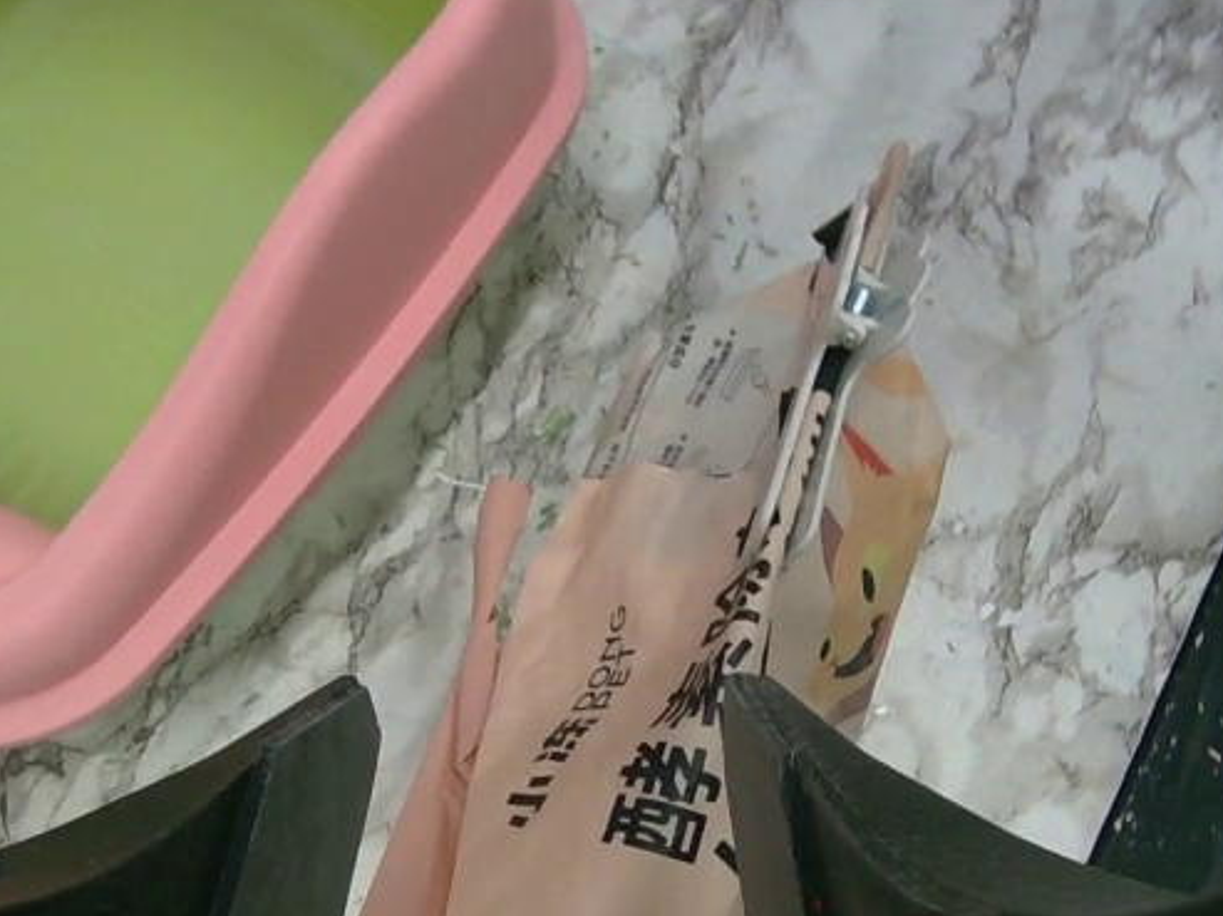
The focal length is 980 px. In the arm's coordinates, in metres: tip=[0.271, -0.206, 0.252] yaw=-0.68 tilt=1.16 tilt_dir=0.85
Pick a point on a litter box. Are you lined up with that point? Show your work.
Litter box: pixel (135, 227)
Going straight down, the gripper lands at: (527, 755)
Error right in the picture ≈ -0.165 m
Error up in the picture ≈ 0.233 m
Picture right, in the arm's axes = (cos(yaw), sin(yaw)) = (cos(-0.68), sin(-0.68)) = (0.778, -0.629)
Picture up, in the arm's axes = (-sin(yaw), cos(yaw)) = (0.629, 0.778)
Move = error right × picture right + error up × picture up = -0.165 × (0.778, -0.629) + 0.233 × (0.629, 0.778) = (0.018, 0.285) m
New position = tip + move = (0.271, -0.206) + (0.018, 0.285) = (0.289, 0.079) m
Distance to move = √(0.018² + 0.285²) = 0.286 m
Lined up (within 0.02 m)? 0.286 ≥ 0.02, so no
